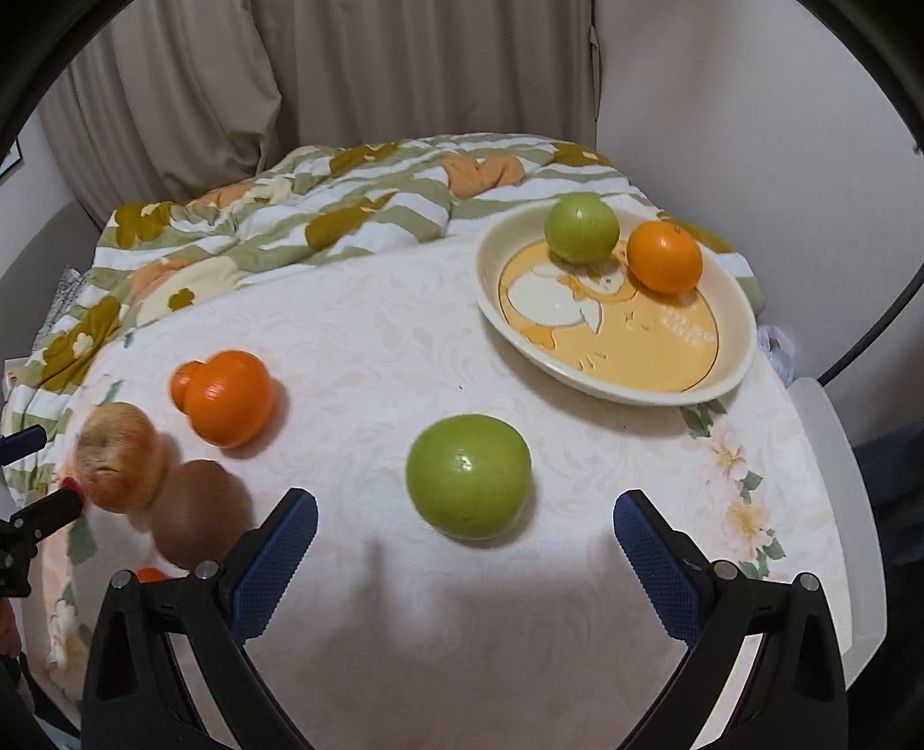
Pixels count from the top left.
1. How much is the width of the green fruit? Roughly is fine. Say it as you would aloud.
Five centimetres
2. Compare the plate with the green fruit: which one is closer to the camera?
The green fruit
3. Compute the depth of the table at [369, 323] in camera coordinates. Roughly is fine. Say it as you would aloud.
Twenty-three centimetres
